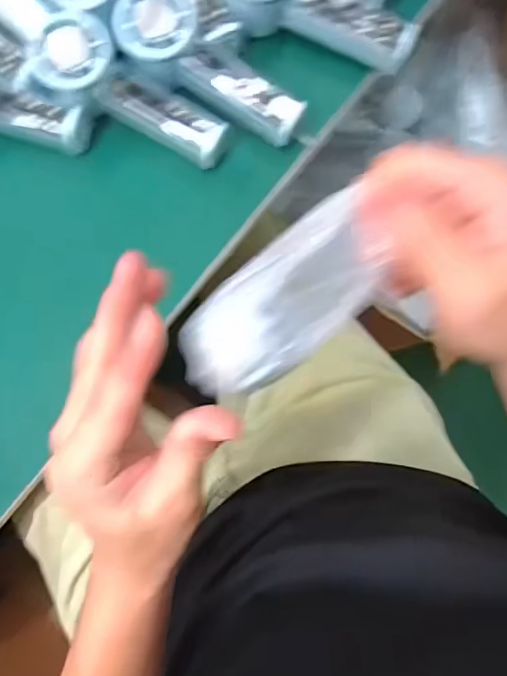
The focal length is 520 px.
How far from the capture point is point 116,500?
224mm

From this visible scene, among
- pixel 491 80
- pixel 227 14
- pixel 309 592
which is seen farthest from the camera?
pixel 491 80

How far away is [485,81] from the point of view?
713mm

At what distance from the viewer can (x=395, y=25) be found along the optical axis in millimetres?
406

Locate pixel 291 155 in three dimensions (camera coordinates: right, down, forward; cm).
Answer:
(3.2, -15.5, 44.9)

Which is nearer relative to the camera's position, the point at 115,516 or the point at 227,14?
the point at 115,516

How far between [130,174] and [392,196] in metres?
0.322

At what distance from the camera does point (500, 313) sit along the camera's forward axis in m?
0.207

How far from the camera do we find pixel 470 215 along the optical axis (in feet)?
0.661

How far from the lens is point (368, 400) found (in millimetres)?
484

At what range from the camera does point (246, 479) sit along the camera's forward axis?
1.458 feet

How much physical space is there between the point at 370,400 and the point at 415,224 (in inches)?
11.83

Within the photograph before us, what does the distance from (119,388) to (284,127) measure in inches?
11.14

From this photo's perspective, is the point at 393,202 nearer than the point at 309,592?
Yes

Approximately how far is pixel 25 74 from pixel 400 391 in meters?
0.408

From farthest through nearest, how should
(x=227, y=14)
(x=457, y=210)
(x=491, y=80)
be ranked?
1. (x=491, y=80)
2. (x=227, y=14)
3. (x=457, y=210)

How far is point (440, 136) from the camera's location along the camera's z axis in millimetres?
767

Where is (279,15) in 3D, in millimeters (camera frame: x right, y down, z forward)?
(21, -257, 421)

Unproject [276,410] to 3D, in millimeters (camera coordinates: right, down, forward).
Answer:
(22, 70, 502)

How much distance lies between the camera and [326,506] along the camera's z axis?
0.383 meters

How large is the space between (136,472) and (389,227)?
0.488 feet

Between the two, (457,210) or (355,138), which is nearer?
(457,210)

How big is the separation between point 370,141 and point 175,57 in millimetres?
402
